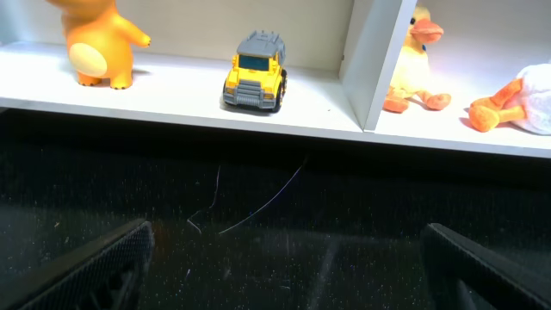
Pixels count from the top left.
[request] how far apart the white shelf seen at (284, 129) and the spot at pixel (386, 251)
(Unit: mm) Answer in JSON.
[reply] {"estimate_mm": 164}
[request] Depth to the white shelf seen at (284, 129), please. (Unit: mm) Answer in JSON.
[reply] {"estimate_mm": 300}
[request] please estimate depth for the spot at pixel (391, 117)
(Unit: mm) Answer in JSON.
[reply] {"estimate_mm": 326}
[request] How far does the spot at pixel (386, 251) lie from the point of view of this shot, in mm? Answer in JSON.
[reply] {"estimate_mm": 286}
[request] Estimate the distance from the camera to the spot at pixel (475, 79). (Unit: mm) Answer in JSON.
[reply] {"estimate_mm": 404}
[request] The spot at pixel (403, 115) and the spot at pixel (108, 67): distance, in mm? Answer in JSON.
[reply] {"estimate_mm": 346}
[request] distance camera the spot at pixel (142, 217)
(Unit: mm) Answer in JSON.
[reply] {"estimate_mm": 296}
